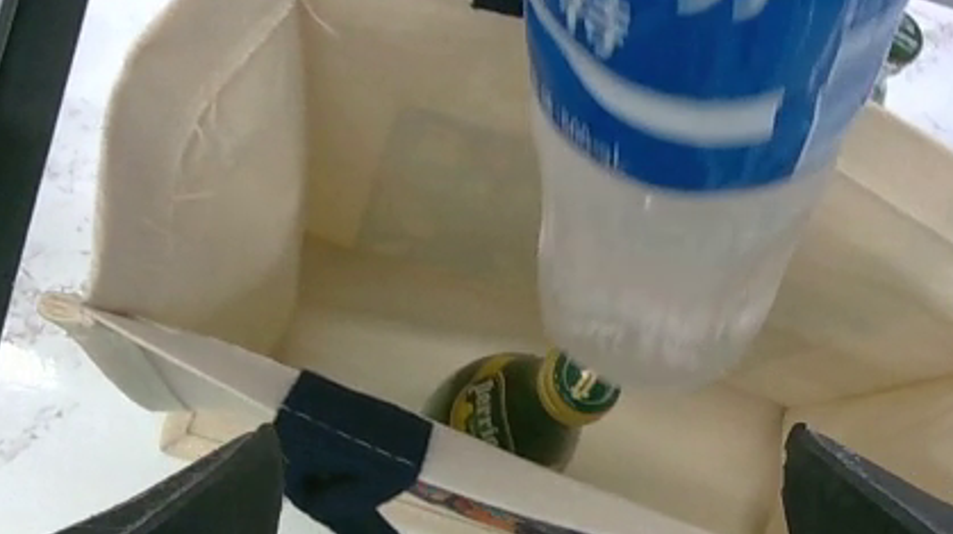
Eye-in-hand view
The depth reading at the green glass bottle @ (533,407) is 33 centimeters.
